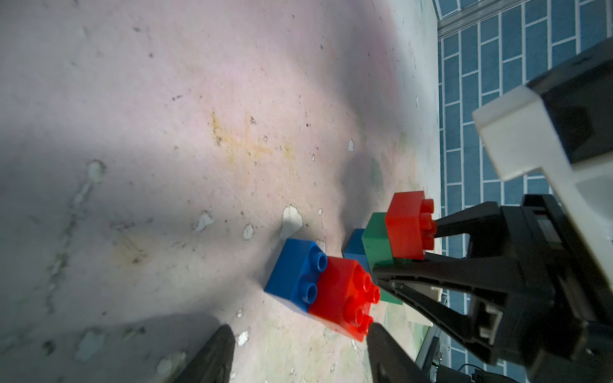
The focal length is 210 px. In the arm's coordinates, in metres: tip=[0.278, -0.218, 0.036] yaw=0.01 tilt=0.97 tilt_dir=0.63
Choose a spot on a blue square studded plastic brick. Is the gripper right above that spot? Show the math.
Blue square studded plastic brick: at (293, 271)
Going straight down, the gripper lands at: (265, 311)
Offset right in the image ≈ 0.006 m
Offset up in the image ≈ 0.020 m
Image right, in the arm's axes = (cos(yaw), sin(yaw)) = (cos(0.01), sin(0.01)) = (1.000, 0.010)
Image up, in the arm's axes = (-sin(yaw), cos(yaw)) = (-0.010, 1.000)
Move = offset right · image right + offset up · image up = 0.006 · (1.000, 0.010) + 0.020 · (-0.010, 1.000) = (0.006, 0.020) m
New position = tip + move = (0.278, -0.218) + (0.006, 0.020) = (0.284, -0.198) m
Length of the move = √(0.006² + 0.020²) = 0.021 m
Lined up (within 0.02 m)? 0.021 ≥ 0.02, so no
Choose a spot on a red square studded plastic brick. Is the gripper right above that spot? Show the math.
Red square studded plastic brick: at (342, 294)
Going straight down, the gripper lands at: (265, 311)
Offset right in the image ≈ 0.020 m
Offset up in the image ≈ 0.010 m
Image right, in the arm's axes = (cos(yaw), sin(yaw)) = (cos(0.01), sin(0.01)) = (1.000, 0.010)
Image up, in the arm's axes = (-sin(yaw), cos(yaw)) = (-0.010, 1.000)
Move = offset right · image right + offset up · image up = 0.020 · (1.000, 0.010) + 0.010 · (-0.010, 1.000) = (0.020, 0.010) m
New position = tip + move = (0.278, -0.218) + (0.020, 0.010) = (0.298, -0.208) m
Length of the move = √(0.020² + 0.010²) = 0.022 m
Lined up (within 0.02 m)? 0.022 ≥ 0.02, so no
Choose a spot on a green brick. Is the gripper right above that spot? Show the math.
Green brick: at (373, 232)
Going straight down, the gripper lands at: (265, 311)
Offset right in the image ≈ 0.080 m
Offset up in the image ≈ 0.033 m
Image right, in the arm's axes = (cos(yaw), sin(yaw)) = (cos(0.01), sin(0.01)) = (1.000, 0.010)
Image up, in the arm's axes = (-sin(yaw), cos(yaw)) = (-0.010, 1.000)
Move = offset right · image right + offset up · image up = 0.080 · (1.000, 0.010) + 0.033 · (-0.010, 1.000) = (0.080, 0.034) m
New position = tip + move = (0.278, -0.218) + (0.080, 0.034) = (0.358, -0.184) m
Length of the move = √(0.080² + 0.034²) = 0.087 m
Lined up (within 0.02 m)? 0.087 ≥ 0.02, so no
